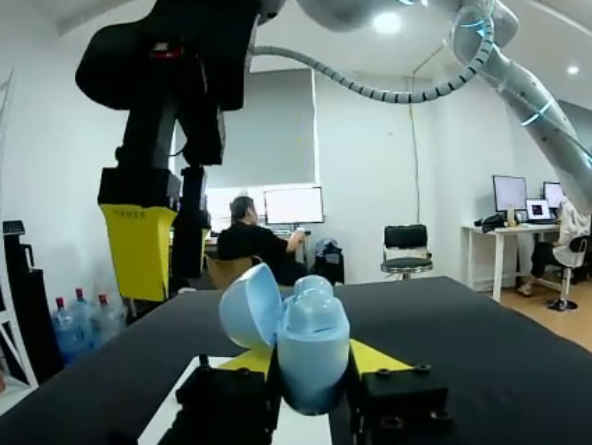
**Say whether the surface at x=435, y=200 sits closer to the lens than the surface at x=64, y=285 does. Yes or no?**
no

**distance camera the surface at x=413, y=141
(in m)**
2.81

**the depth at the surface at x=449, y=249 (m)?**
2.63

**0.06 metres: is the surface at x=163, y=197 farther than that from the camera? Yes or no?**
yes

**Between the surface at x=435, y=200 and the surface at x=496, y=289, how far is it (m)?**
1.18

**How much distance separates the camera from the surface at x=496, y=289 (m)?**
1.91

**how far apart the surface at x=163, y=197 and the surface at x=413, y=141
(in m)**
3.11

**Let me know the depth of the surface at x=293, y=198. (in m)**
2.68

